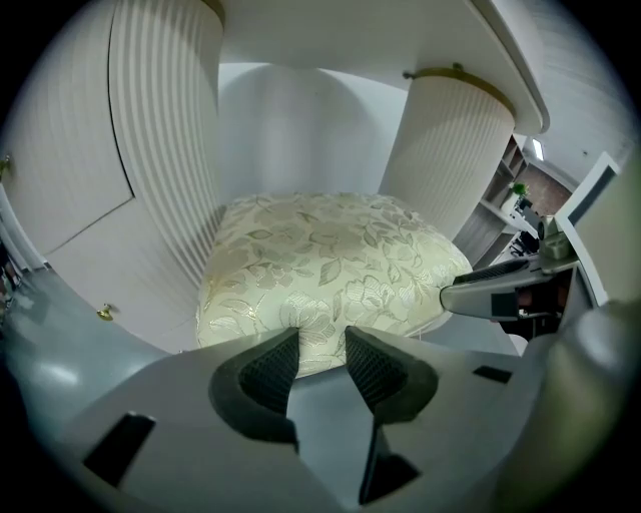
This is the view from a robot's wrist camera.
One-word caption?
Cushion

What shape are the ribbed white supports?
They are rounded like columns.

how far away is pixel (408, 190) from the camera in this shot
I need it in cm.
Pixel (408, 190) lies at roughly 32.1 cm from the camera.

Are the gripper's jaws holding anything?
No, there is nothing between the jaws.

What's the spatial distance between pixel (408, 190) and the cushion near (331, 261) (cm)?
A string stretched from pixel (408, 190) to the cushion near (331, 261) would measure 32.4 cm.

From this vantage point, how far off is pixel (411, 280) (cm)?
Pixel (411, 280) lies at roughly 13.0 cm from the camera.

